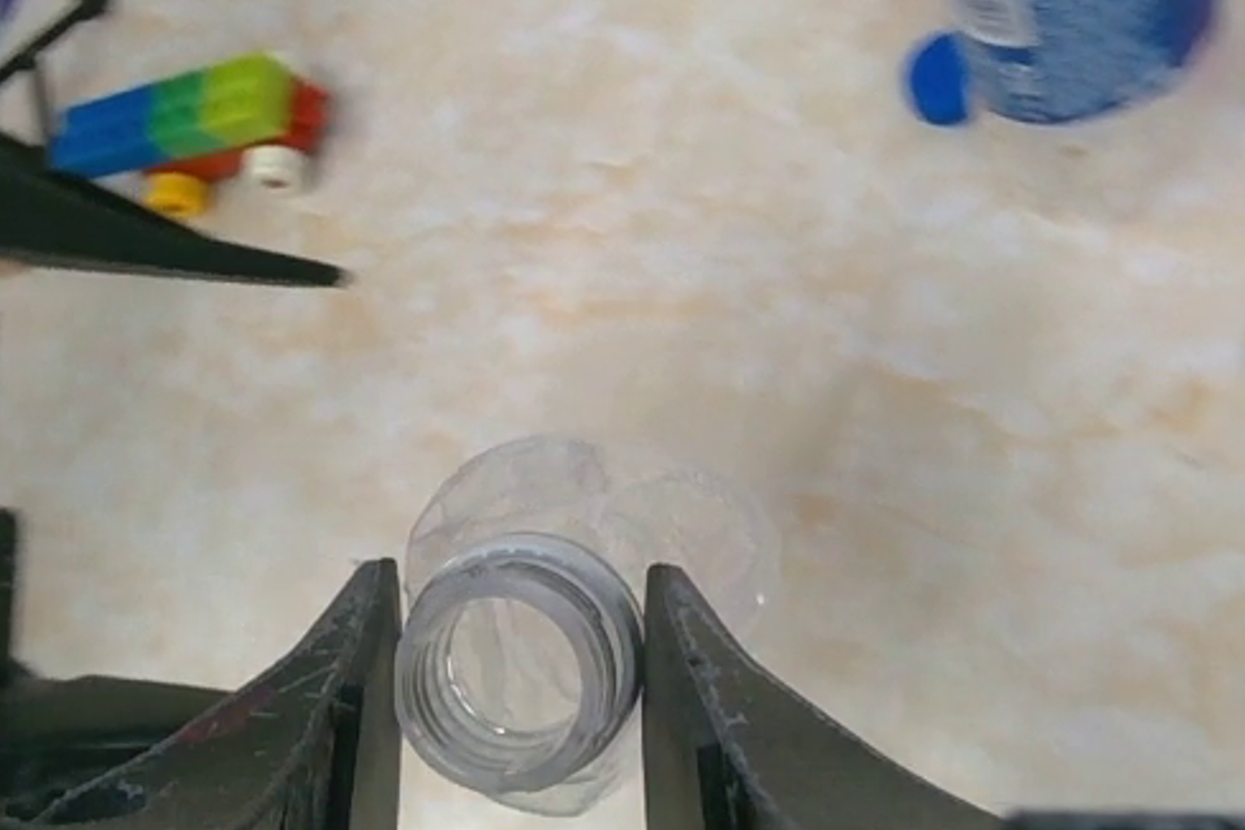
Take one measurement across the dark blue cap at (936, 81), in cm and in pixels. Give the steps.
True span ~ 3.0 cm
Endpoints: (933, 37), (940, 123)
Apparent span = sqrt((940 - 933)**2 + (123 - 37)**2) = 86 px
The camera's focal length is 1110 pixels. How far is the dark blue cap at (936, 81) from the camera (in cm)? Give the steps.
Distance = focal length * true span / apparent span = 1110 * 3.0 / 86 = 38.7 cm
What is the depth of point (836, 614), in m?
0.353
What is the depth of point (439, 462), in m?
0.441
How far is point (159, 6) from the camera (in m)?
0.603
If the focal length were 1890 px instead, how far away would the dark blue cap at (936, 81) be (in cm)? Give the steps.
Distance = focal length * true span / apparent span = 1890 * 3.0 / 86 = 65.9 cm
